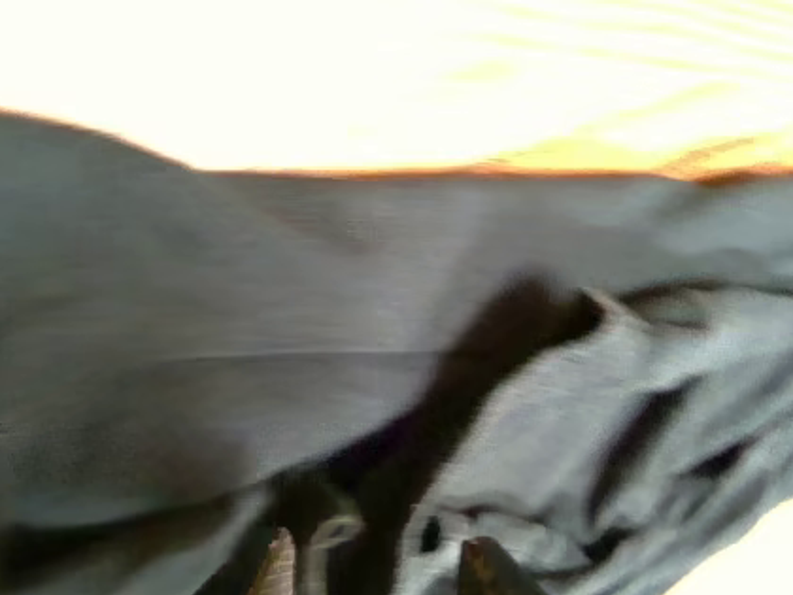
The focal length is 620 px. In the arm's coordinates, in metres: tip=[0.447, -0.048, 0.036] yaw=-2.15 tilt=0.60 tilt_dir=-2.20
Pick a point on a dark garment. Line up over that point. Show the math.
Dark garment: at (573, 361)
Going straight down, the gripper lands at: (264, 432)
Gap right in the image ≈ 0.090 m
Gap up in the image ≈ -0.009 m (measured parallel to the ground, though from here the point appears above the landing spot)
Image right, in the arm's axes = (cos(yaw), sin(yaw)) = (cos(-2.15), sin(-2.15)) = (-0.547, -0.837)
Image up, in the arm's axes = (-sin(yaw), cos(yaw)) = (0.837, -0.547)
Move = gap right × image right + gap up × image up = 0.090 × (-0.547, -0.837) + (-0.009) × (0.837, -0.547) = (-0.057, -0.070) m
New position = tip + move = (0.447, -0.048) + (-0.057, -0.070) = (0.390, -0.118) m
Distance to move = √((-0.057)² + (-0.070)²) = 0.090 m
Lined up before moving (within 0.02 m)? 0.090 ≥ 0.02, so no
